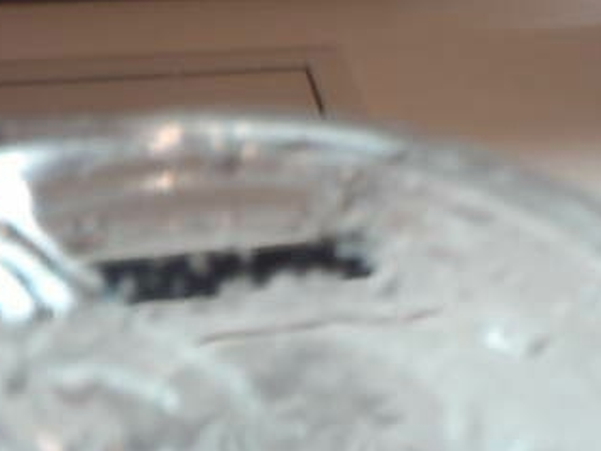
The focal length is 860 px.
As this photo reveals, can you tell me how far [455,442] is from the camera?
190mm

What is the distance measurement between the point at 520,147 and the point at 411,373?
10.0 cm

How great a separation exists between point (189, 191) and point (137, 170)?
0.055 ft

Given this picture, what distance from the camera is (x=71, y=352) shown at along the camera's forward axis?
202 mm

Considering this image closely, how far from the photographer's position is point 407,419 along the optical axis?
19.4 centimetres

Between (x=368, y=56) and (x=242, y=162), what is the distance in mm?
75

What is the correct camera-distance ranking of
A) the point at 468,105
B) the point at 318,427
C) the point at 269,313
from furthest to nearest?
the point at 468,105 > the point at 269,313 > the point at 318,427

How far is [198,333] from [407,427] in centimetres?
5.5

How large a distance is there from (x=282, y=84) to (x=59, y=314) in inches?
4.58

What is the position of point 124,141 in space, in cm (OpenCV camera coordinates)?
(-5.1, -2.4, 25.7)

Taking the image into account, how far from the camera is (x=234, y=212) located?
239mm

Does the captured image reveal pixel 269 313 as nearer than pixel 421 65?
Yes

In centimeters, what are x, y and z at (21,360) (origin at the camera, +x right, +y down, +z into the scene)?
(-6.4, 3.1, 20.0)

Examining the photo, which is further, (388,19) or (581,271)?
(388,19)

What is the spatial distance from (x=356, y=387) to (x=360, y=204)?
6.3cm

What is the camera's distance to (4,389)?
194mm

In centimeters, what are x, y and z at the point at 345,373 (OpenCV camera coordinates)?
(1.1, 3.5, 20.2)

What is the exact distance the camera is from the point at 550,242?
0.785ft

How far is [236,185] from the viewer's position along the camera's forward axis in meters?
0.246

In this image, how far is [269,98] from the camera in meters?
0.282

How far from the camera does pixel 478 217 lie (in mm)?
244

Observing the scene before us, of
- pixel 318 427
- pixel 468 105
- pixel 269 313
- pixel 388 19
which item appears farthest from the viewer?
pixel 388 19

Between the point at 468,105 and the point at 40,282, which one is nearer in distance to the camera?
the point at 40,282
